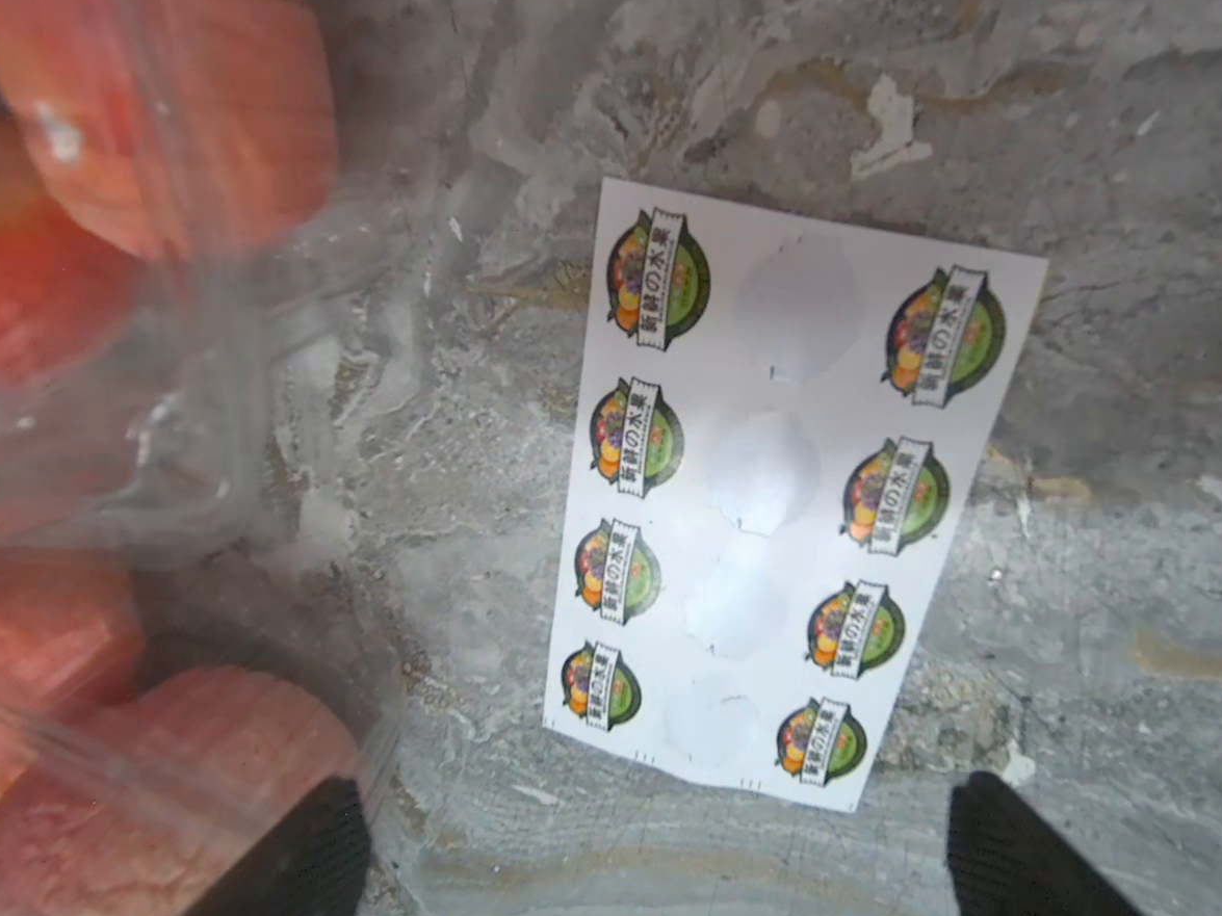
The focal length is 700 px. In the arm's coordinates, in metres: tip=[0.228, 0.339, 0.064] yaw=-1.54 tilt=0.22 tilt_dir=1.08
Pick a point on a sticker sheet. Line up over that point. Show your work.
Sticker sheet: pixel (783, 498)
Where the gripper would land: (718, 588)
Error right in the image ≈ 0.013 m
Error up in the image ≈ 0.021 m
Image right, in the arm's axes = (cos(yaw), sin(yaw)) = (cos(-1.54), sin(-1.54)) = (0.031, -1.000)
Image up, in the arm's axes = (-sin(yaw), cos(yaw)) = (1.000, 0.031)
Move = error right * image right + error up * image up = 0.013 * (0.031, -1.000) + 0.021 * (1.000, 0.031) = (0.021, -0.012) m
Target = tip + move = (0.228, 0.339) + (0.021, -0.012) = (0.249, 0.327) m
Distance to move = sqrt(0.021^2 + (-0.012)^2) = 0.024 m
Already lined up (within 0.02 m)? 0.024 >= 0.02, so no
